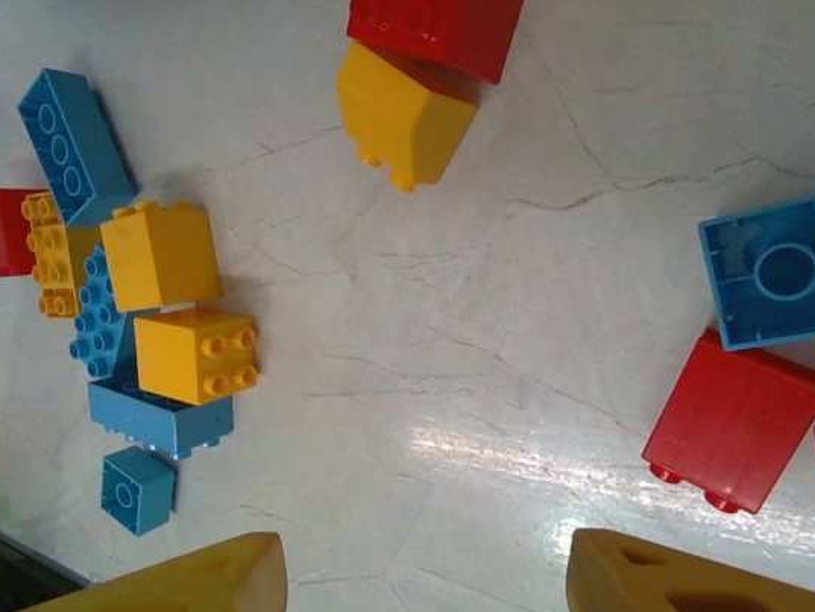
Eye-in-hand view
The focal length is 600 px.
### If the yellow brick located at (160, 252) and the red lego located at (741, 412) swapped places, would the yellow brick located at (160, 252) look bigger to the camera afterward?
Yes.

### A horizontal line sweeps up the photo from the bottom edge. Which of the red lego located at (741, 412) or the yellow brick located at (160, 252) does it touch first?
The red lego.

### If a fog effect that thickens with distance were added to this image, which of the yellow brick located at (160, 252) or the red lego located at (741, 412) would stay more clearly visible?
The red lego.

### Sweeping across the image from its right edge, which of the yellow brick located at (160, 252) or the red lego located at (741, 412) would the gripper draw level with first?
The red lego.

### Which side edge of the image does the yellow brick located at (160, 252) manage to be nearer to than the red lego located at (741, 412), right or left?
Left.

